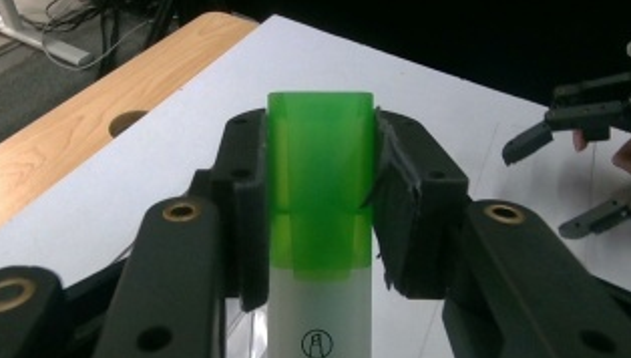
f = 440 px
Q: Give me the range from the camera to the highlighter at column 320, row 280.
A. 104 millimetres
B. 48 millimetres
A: A
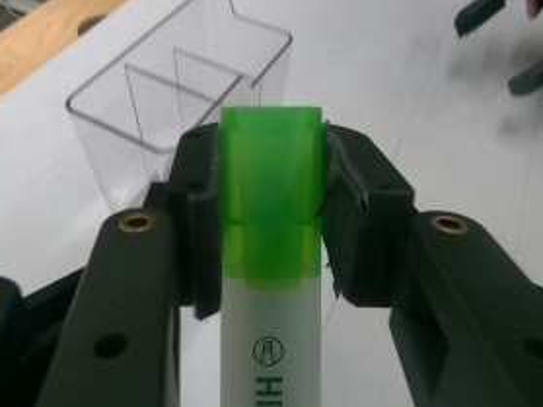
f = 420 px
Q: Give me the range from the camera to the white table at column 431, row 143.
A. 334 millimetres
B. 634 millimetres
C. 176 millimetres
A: A
